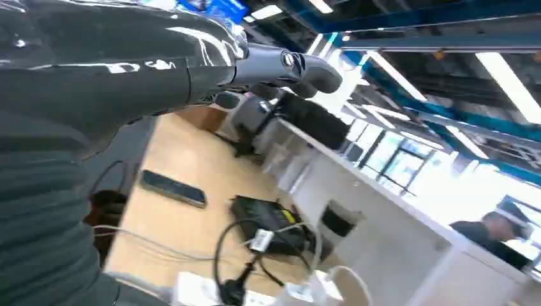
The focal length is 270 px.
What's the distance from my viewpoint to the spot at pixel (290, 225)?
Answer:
It's roughly 24 in from the lens.
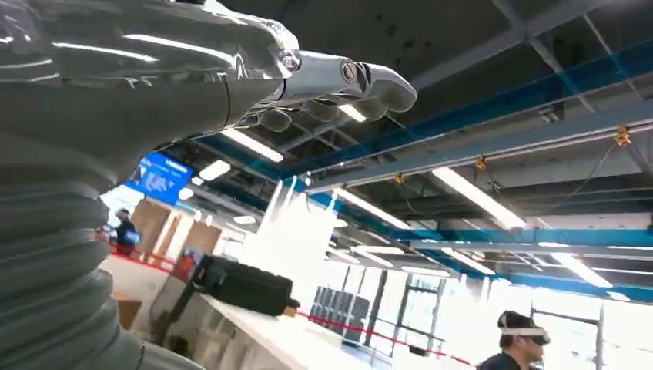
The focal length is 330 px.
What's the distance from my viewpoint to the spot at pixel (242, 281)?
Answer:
It's roughly 35 in from the lens.
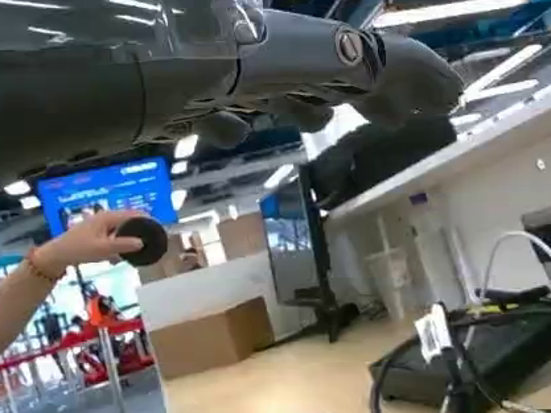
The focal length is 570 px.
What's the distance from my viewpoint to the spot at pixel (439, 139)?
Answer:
It's roughly 38 in from the lens.
